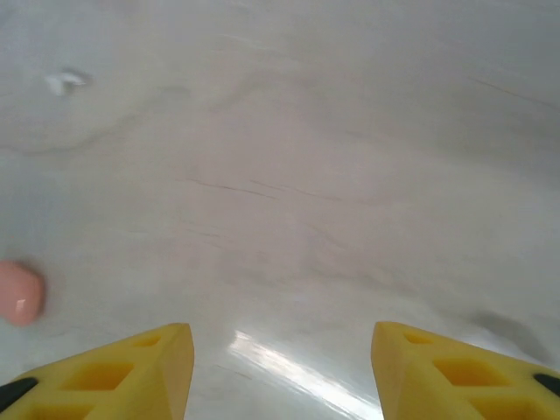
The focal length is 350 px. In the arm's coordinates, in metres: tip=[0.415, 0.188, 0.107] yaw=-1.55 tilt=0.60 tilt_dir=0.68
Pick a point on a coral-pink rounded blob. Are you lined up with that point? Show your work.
Coral-pink rounded blob: pixel (19, 293)
Spot straight below the gripper: (349, 278)
Gap right in the picture ≈ -0.259 m
Gap up in the picture ≈ -0.028 m
Picture right, in the arm's axes = (cos(yaw), sin(yaw)) = (cos(-1.55), sin(-1.55)) = (0.021, -1.000)
Picture up, in the arm's axes = (-sin(yaw), cos(yaw)) = (1.000, 0.021)
Move = gap right · picture right + gap up · picture up = -0.259 · (0.021, -1.000) + (-0.028) · (1.000, 0.021) = (-0.033, 0.258) m
New position = tip + move = (0.415, 0.188) + (-0.033, 0.258) = (0.382, 0.446) m
Distance to move = √((-0.033)² + 0.258²) = 0.260 m
Lined up (within 0.02 m)? 0.260 ≥ 0.02, so no
